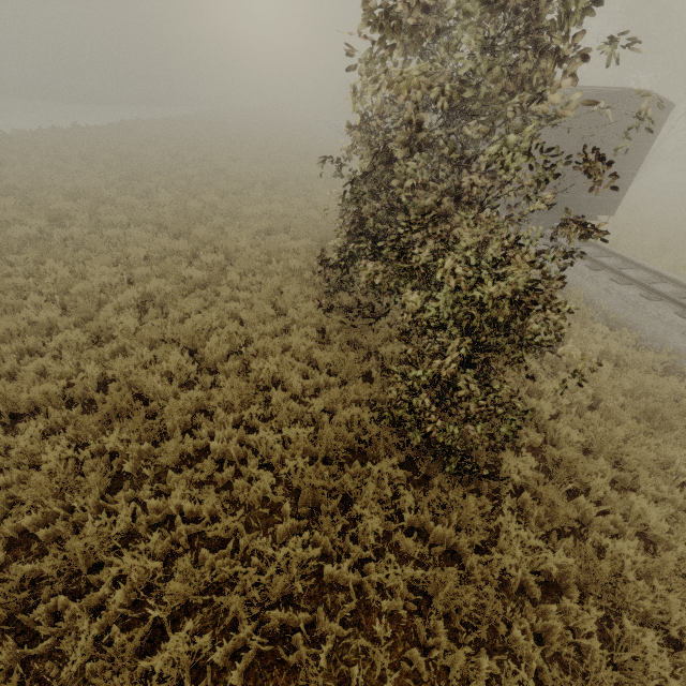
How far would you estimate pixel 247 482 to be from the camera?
4945mm

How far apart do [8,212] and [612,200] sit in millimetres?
21232

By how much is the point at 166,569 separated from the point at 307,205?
15.3 metres

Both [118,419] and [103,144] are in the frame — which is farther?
[103,144]

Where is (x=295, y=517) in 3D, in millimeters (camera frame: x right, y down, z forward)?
(-672, 2454, 4832)

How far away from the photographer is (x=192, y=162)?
21125 millimetres

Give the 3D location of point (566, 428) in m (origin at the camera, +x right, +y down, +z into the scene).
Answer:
(3.94, 1.50, 6.05)

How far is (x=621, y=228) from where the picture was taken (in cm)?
1805

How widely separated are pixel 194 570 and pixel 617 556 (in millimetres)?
5342

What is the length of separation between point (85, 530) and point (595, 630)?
6.10 meters

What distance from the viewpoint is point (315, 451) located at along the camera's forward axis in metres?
5.56

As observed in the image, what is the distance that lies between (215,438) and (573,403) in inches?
273

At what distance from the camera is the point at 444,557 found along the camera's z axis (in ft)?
15.1

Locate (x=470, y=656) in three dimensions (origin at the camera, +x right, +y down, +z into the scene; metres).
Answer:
(1.32, 3.27, 3.57)

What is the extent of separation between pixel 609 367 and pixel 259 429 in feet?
24.9

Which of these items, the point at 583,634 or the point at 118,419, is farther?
the point at 118,419

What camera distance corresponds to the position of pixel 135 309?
836 cm

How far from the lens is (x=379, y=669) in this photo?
3307 mm

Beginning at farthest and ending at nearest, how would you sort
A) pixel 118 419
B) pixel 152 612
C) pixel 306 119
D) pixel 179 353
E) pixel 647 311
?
pixel 306 119 → pixel 647 311 → pixel 179 353 → pixel 118 419 → pixel 152 612

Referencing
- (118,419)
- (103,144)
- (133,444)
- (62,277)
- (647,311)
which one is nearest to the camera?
(133,444)

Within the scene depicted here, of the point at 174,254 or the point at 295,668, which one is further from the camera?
the point at 174,254
